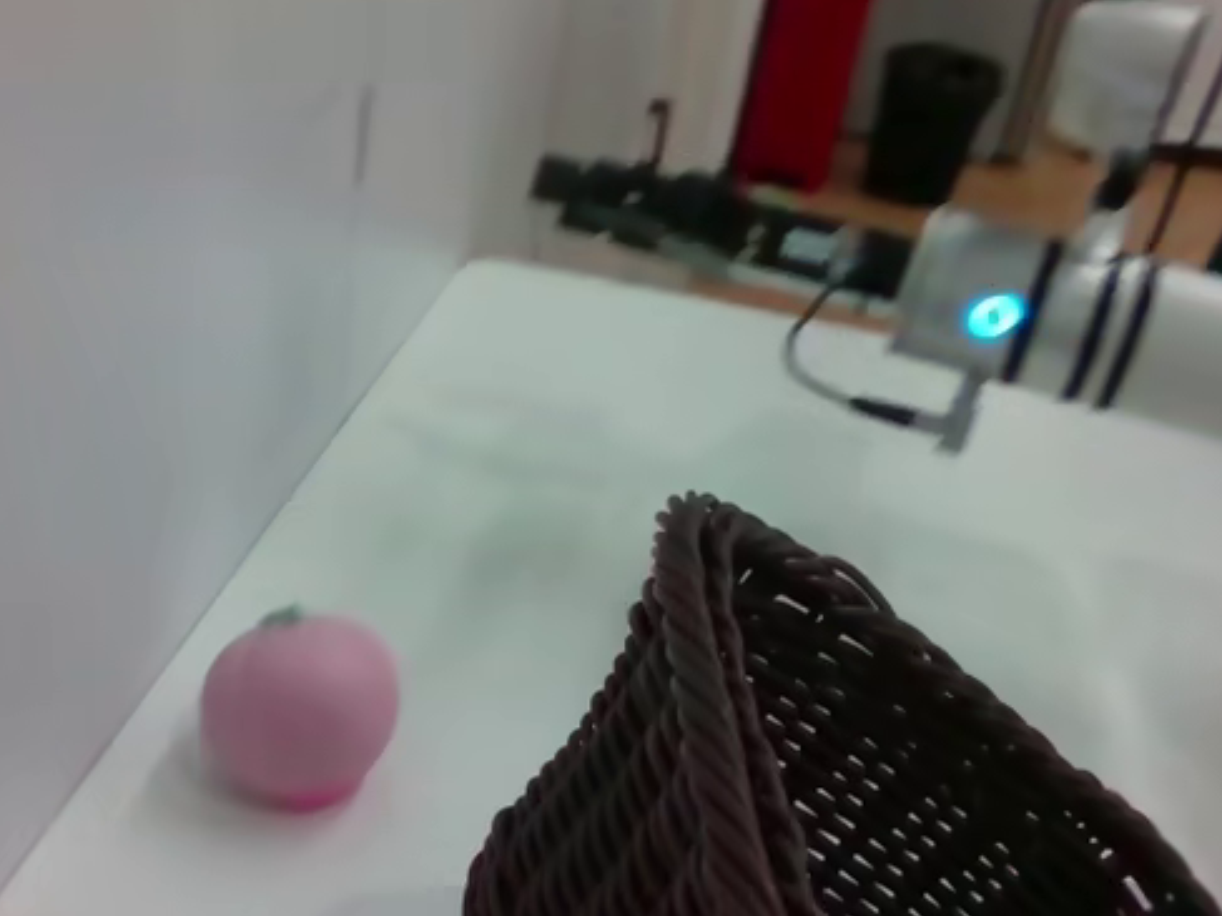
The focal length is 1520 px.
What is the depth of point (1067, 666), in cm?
60.1
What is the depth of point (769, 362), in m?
0.77
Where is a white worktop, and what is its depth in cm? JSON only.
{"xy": [518, 500], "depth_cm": 65.5}
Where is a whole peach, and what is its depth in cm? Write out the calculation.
Position in the image: (304, 708)
Endpoints: (202, 695), (393, 727)
Size in the image = √((393 − 202)² + (727 − 695)²) = 194 px
Real size ≈ 6.2 cm
Distance from the camera = focal length × real size / size in the image = 1520 × 6.2 / 194 = 48.6 cm
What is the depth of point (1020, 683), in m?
0.59
